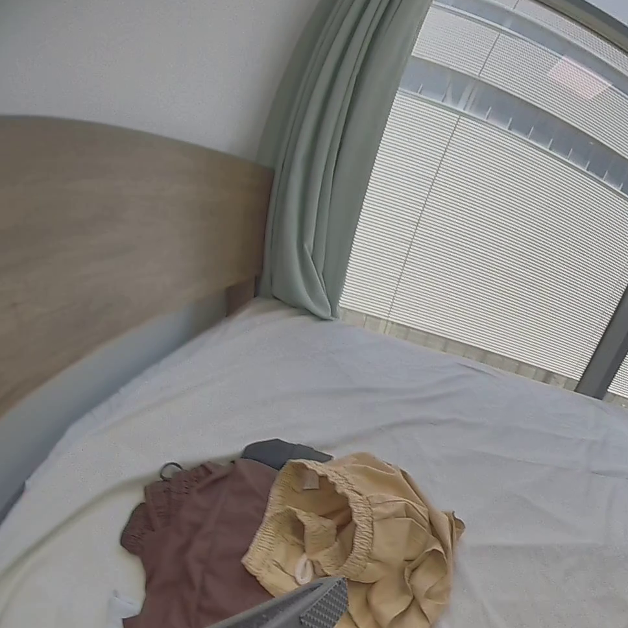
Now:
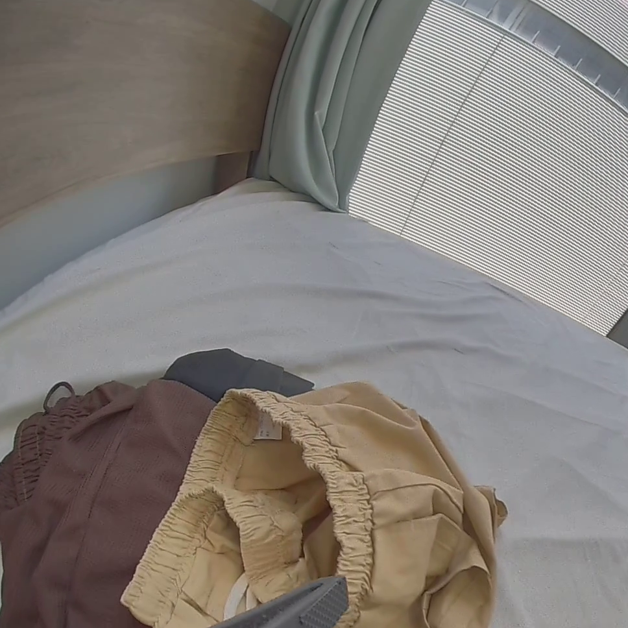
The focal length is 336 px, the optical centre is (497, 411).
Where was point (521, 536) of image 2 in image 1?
[477, 543]
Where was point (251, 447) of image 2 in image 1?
[301, 493]
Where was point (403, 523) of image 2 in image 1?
[388, 519]
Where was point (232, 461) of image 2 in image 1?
[291, 501]
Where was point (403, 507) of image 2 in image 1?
[388, 511]
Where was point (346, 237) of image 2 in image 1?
[342, 344]
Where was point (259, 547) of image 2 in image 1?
[314, 536]
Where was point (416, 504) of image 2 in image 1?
[395, 509]
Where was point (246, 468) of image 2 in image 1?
[300, 505]
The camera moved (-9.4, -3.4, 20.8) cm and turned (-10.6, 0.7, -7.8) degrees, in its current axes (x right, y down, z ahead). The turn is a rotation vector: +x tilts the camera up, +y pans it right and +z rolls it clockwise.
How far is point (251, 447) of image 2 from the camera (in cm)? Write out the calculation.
In image 1: (301, 493)
Lens distortion: too large to triangulate
Depth ≈ 24.8 cm
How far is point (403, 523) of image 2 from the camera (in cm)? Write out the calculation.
In image 1: (388, 519)
Lens distortion: small
Without the rotation = (388, 519) rotated by (10.6, -0.7, 7.8) degrees = (378, 439)
Shift in y = 439 - 523 = -84 px
Pixels from centre = 439 - 411 = 28 px
Depth = (focal length · move down - pixels from centre · move ahead) / shift = (336 · (-3.4) - 28 · 20.8) / (-84) = (-1142.4 - 582.4) / (-84) = -1724.8 / (-84) = 20.5 cm
